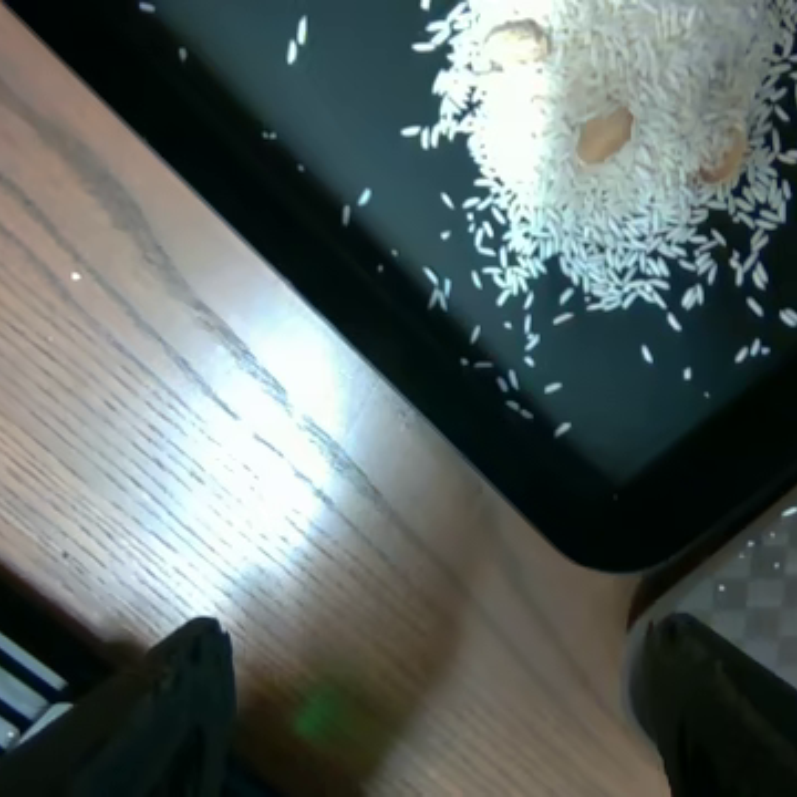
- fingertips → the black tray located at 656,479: 16.8 centimeters
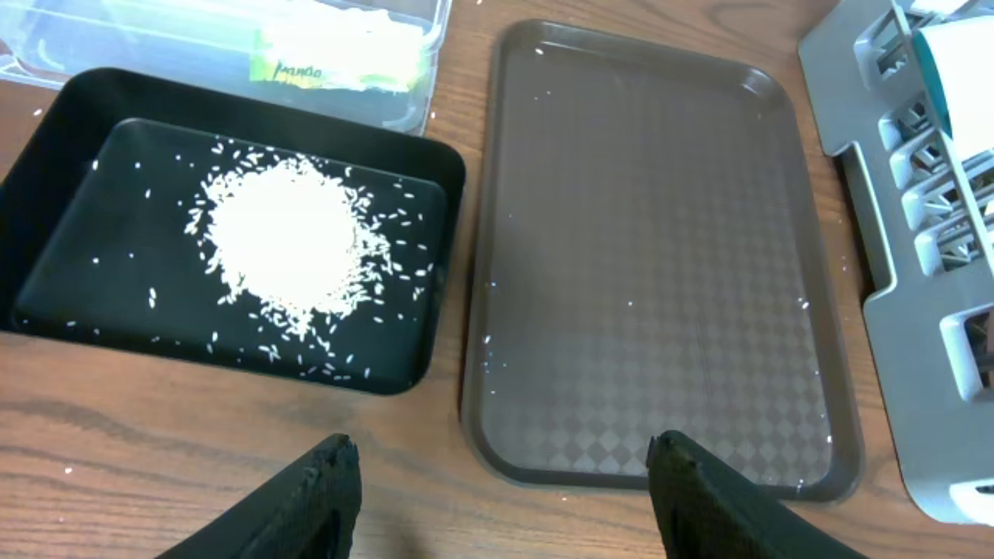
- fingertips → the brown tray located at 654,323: 31.8 centimeters
